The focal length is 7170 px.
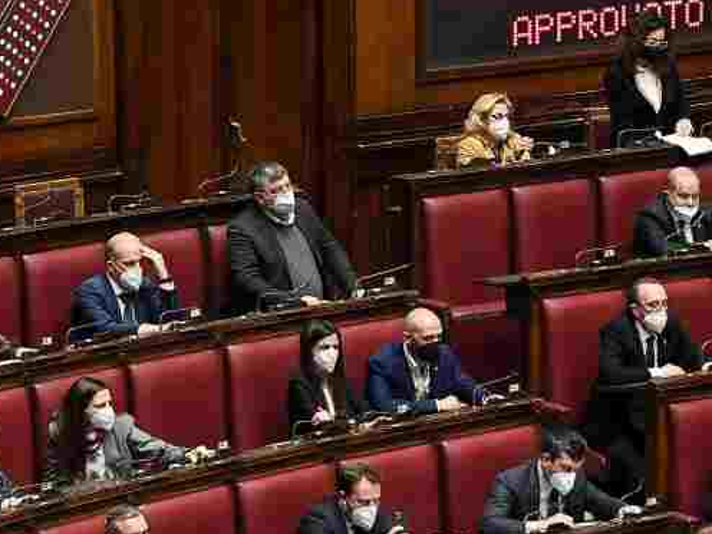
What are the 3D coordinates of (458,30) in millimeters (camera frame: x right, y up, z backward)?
(297, 684, -20775)

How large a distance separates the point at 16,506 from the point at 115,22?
476cm

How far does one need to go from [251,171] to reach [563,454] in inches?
90.6

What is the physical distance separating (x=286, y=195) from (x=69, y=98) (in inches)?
76.3

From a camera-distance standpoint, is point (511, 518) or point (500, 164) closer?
point (511, 518)

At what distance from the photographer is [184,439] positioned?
16.8 m

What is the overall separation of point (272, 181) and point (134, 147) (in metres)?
2.05

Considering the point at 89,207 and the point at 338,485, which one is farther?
the point at 89,207

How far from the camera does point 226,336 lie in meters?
17.0

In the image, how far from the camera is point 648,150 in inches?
767

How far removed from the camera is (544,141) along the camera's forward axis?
21044 mm

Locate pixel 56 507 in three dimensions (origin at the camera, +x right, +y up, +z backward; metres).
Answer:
(-0.63, -0.51, -15.11)

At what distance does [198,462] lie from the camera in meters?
15.9

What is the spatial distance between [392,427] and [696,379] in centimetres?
105

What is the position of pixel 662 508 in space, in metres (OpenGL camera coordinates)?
(0.70, -0.56, -16.47)

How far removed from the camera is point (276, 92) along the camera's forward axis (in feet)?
67.0

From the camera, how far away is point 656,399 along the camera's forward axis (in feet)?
55.9

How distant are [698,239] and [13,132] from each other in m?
1.94

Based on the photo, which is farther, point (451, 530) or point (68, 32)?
point (68, 32)

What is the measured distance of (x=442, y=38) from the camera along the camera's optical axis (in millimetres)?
20743

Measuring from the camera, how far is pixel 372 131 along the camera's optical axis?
20551mm
